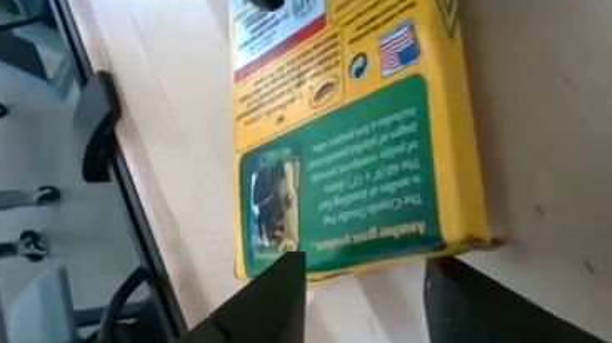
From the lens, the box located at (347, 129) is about four inches away.
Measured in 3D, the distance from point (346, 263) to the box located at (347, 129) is one inch.
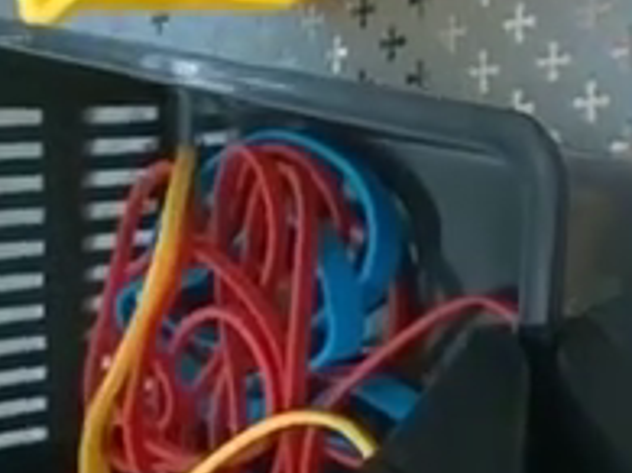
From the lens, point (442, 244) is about seven inches away.
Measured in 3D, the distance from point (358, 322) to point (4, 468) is four inches.
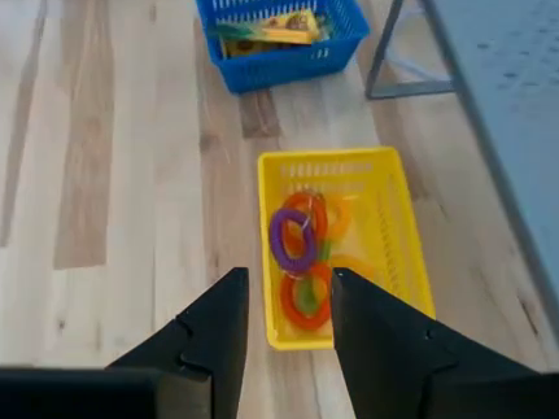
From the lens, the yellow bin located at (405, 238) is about thirteen inches away.
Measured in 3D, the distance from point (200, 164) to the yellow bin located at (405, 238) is eight inches.
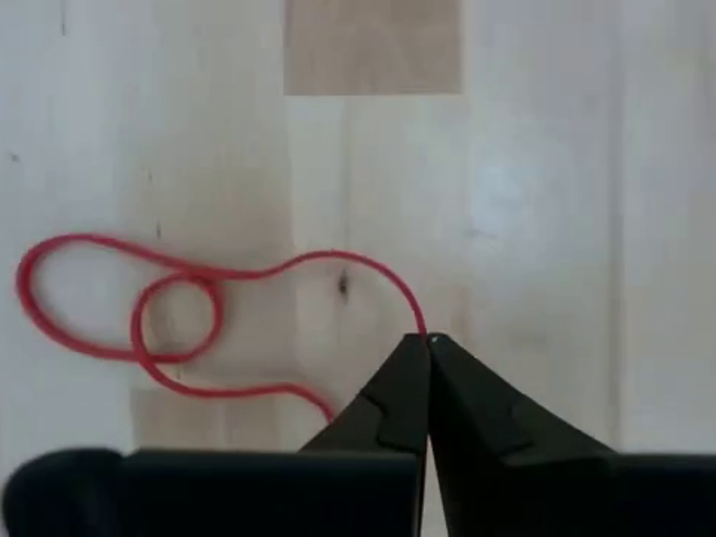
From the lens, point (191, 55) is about five inches away.
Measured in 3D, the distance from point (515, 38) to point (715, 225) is three inches.
